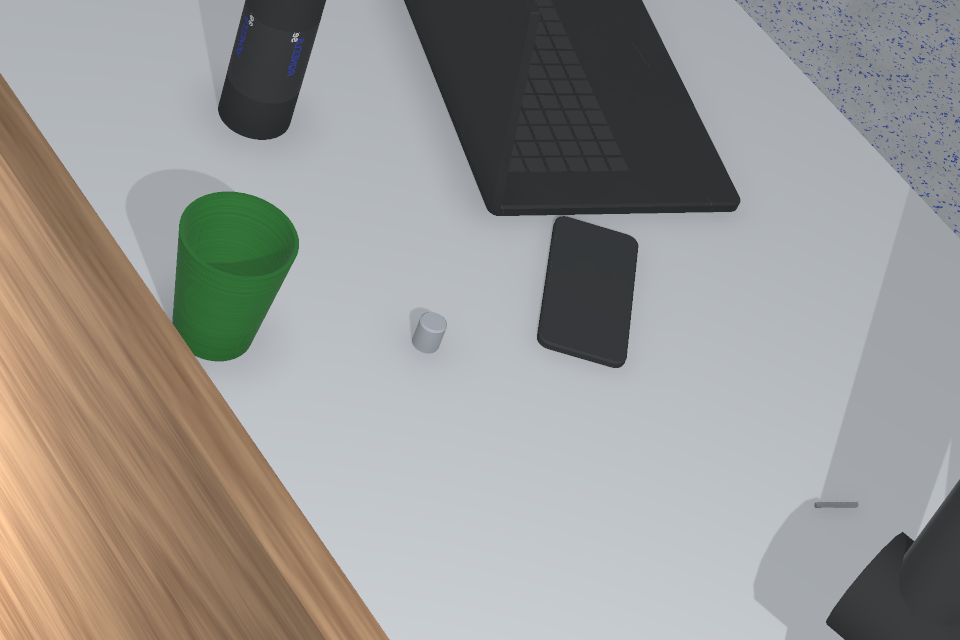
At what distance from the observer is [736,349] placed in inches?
68.72

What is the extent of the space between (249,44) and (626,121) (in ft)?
1.18

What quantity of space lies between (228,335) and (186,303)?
3.8cm

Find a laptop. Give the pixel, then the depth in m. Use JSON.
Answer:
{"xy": [576, 108], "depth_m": 1.874}

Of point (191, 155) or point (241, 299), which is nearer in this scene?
point (241, 299)

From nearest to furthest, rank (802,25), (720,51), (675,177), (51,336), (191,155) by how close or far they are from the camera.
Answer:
(51,336) → (191,155) → (675,177) → (720,51) → (802,25)

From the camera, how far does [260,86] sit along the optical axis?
1.72m

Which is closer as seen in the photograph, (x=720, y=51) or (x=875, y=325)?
(x=875, y=325)

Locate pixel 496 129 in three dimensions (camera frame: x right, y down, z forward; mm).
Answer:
(13, -150, 1721)

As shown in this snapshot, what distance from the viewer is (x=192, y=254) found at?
1.51 m

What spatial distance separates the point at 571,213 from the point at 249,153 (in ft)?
0.88

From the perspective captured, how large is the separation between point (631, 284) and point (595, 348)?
0.279 feet

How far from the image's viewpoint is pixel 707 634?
1.54 m

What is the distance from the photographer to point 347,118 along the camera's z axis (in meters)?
1.80

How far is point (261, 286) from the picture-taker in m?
1.52

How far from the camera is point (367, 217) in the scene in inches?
68.13

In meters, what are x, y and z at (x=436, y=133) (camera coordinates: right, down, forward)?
(-0.036, -0.156, 1.821)

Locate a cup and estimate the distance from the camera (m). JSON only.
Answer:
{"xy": [234, 247], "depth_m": 1.589}

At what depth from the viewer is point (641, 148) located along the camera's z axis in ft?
6.11
